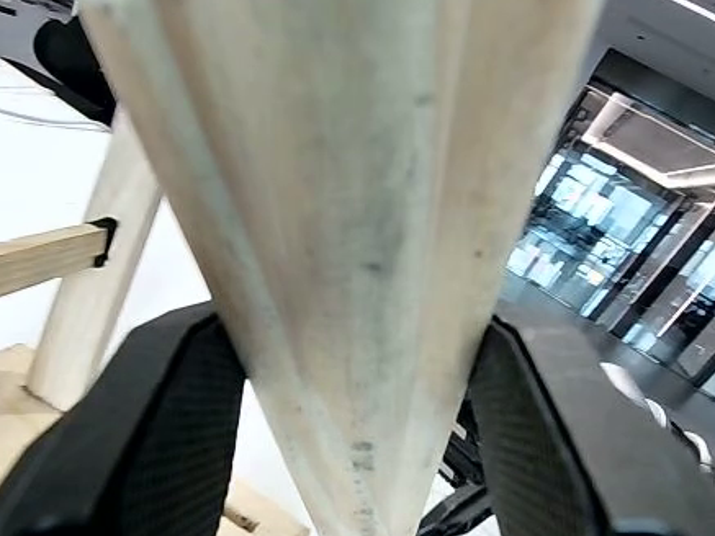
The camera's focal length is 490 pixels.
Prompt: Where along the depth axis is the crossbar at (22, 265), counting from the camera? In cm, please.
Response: 22.7

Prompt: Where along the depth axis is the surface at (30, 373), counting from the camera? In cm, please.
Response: 29.6

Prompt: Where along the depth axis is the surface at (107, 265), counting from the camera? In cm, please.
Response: 28.2

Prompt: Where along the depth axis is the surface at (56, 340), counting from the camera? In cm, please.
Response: 28.6

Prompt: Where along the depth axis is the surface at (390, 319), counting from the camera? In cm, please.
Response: 7.1

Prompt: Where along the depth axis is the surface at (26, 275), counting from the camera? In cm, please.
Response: 23.2

